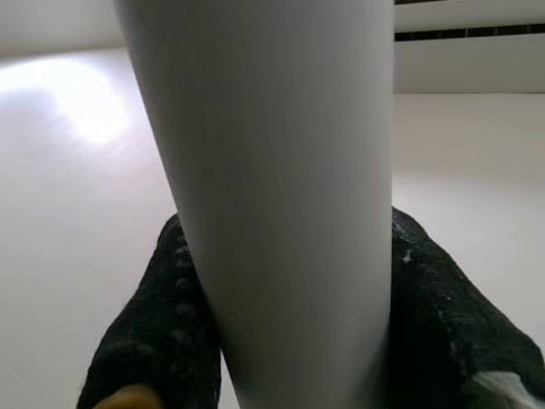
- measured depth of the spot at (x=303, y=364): 67 mm
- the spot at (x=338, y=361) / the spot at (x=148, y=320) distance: 28 mm
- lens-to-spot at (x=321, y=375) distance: 68 mm
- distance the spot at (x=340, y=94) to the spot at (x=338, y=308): 28 mm
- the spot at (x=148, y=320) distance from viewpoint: 60 mm
